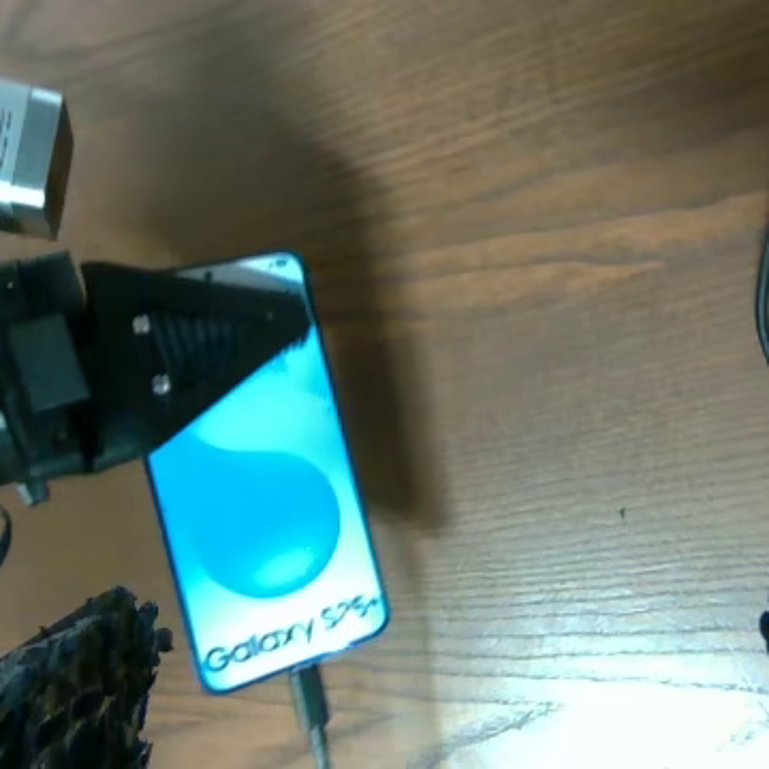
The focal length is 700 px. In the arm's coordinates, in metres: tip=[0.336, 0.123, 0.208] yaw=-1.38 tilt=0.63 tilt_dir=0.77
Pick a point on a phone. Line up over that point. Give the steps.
Phone: pixel (253, 473)
Going straight down, the gripper lands at: (623, 506)
Offset right in the image ≈ -0.127 m
Offset up in the image ≈ 0.014 m
Image right, in the arm's axes = (cos(yaw), sin(yaw)) = (cos(-1.38), sin(-1.38)) = (0.190, -0.982)
Image up, in the arm's axes = (-sin(yaw), cos(yaw)) = (0.982, 0.190)
Move = offset right × image right + offset up × image up = -0.127 × (0.190, -0.982) + 0.014 × (0.982, 0.190) = (-0.010, 0.127) m
Target = tip + move = (0.336, 0.123) + (-0.010, 0.127) = (0.326, 0.250) m
Length of the move = √((-0.010)² + 0.127²) = 0.127 m
Lined up before moving (within 0.02 m)? 0.127 ≥ 0.02, so no
